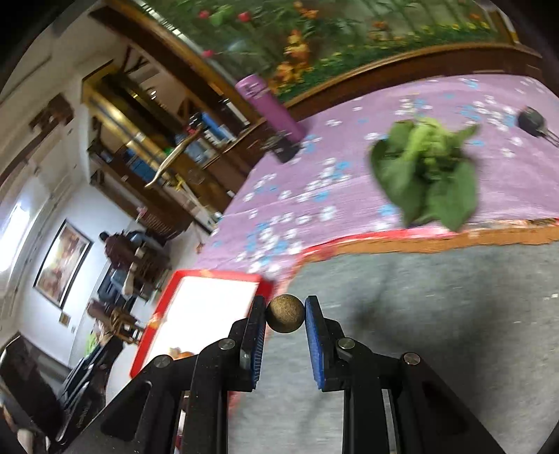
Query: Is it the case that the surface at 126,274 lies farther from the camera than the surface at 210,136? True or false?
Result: true
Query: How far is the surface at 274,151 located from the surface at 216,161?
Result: Roughly 4.0ft.
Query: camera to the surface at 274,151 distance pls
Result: Roughly 1.6ft from the viewpoint.
